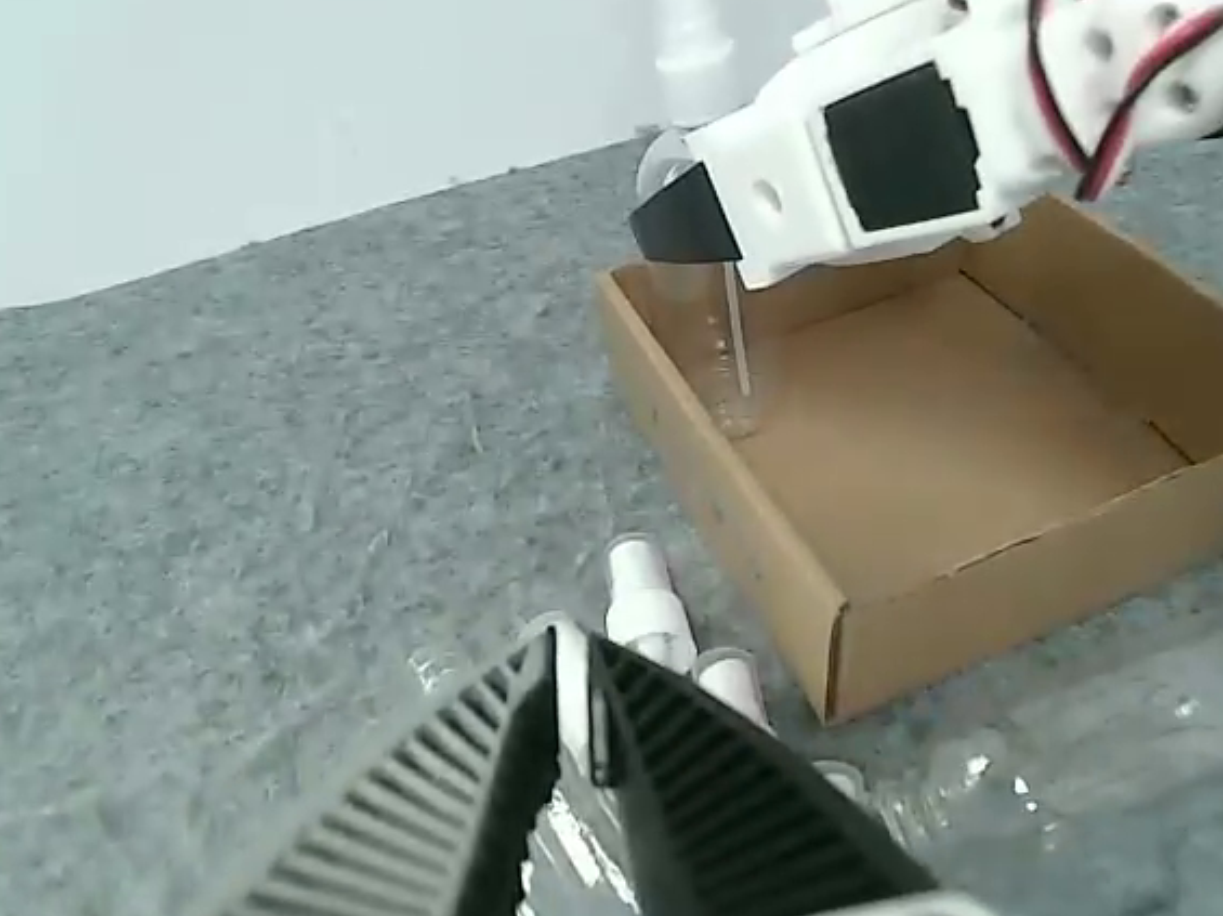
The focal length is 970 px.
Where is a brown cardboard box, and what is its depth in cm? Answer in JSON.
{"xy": [1022, 425], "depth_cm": 35.4}
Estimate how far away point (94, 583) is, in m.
0.35
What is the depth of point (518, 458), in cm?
36.9
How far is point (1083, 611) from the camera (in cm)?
28.0
